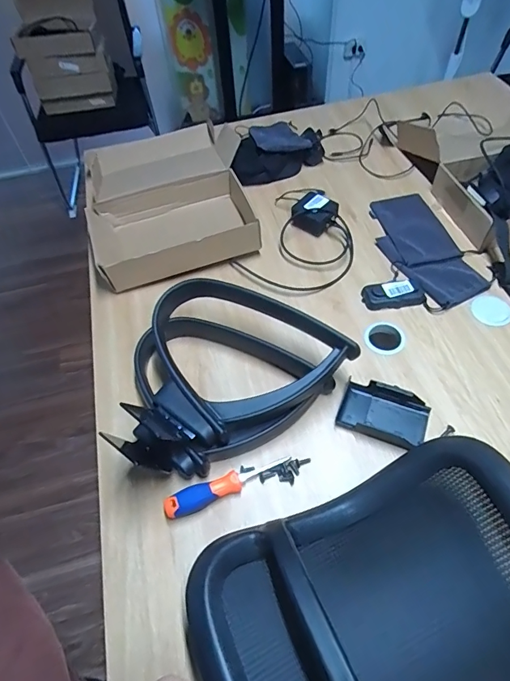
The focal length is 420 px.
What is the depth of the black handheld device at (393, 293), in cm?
76.7
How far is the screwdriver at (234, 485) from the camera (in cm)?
57.8
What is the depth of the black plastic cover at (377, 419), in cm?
62.9
